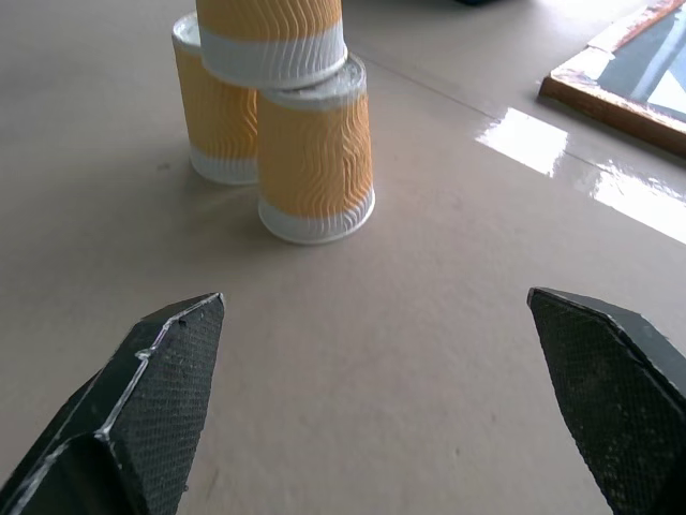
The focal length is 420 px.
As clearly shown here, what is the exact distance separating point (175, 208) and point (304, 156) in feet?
0.36

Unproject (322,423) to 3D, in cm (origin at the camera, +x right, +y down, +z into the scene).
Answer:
(-0.6, 7.3, 18.7)

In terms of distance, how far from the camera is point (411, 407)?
0.19 metres

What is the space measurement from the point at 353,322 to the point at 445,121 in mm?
205

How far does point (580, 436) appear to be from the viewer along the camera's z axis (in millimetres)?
81

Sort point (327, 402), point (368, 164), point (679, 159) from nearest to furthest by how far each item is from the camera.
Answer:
point (327, 402)
point (368, 164)
point (679, 159)

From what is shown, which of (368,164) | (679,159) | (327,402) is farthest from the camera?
(679,159)

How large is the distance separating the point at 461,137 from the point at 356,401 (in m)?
0.23

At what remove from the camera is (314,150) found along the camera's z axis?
0.21 m

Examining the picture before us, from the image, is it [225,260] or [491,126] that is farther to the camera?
[491,126]

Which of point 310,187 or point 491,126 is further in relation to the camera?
point 491,126

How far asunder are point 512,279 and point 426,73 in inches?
9.62

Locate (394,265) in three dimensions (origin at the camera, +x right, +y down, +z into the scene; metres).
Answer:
(0.034, 0.004, 0.245)

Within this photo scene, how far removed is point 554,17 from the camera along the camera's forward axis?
0.47m

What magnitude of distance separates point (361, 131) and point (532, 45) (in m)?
0.32

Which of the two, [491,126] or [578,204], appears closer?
[578,204]

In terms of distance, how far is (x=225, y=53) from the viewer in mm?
192

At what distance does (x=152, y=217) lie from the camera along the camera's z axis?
0.896ft

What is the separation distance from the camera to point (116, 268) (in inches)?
9.68

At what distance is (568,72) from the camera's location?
360 millimetres

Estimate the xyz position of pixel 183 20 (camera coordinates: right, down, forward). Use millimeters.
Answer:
(-90, -140, 246)

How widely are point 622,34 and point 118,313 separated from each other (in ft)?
1.67

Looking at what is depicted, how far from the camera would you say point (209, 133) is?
26.3cm
